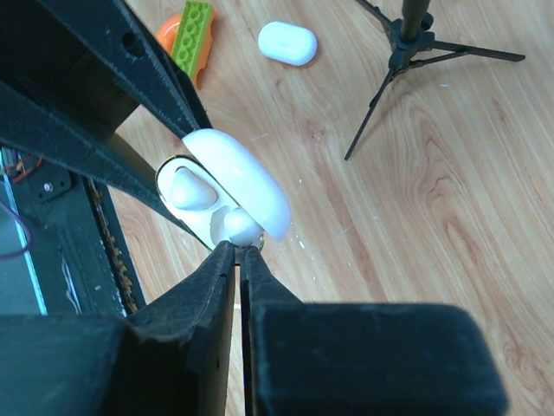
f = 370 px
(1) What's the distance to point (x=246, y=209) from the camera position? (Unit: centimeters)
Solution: 13.2 cm.
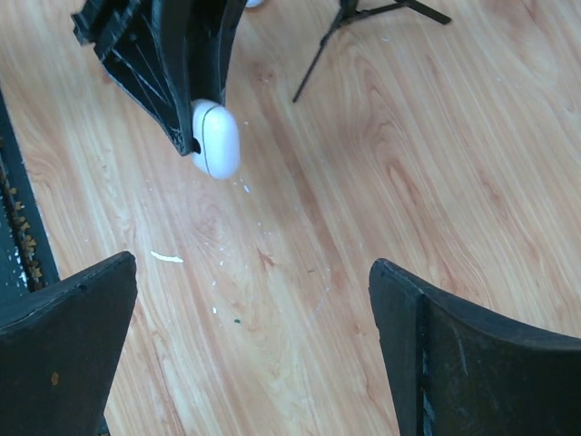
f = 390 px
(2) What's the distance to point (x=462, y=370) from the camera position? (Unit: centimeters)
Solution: 7.9 cm.
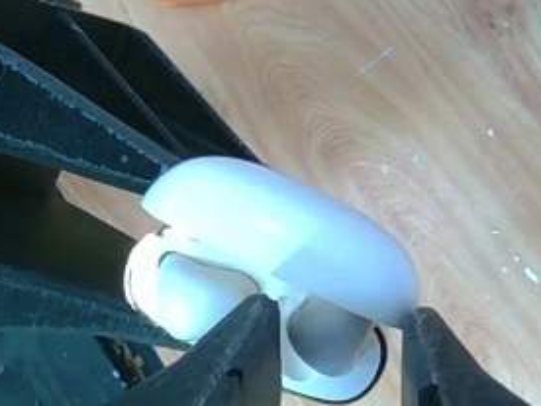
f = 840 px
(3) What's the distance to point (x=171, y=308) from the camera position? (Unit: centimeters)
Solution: 16.1 cm.
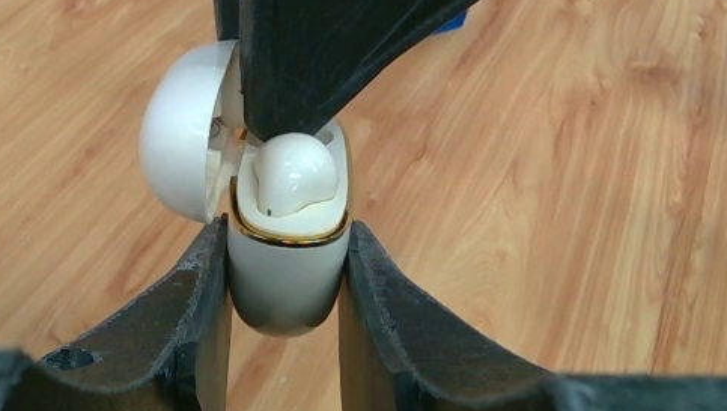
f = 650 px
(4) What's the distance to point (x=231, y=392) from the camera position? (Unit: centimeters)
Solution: 35.7 cm.
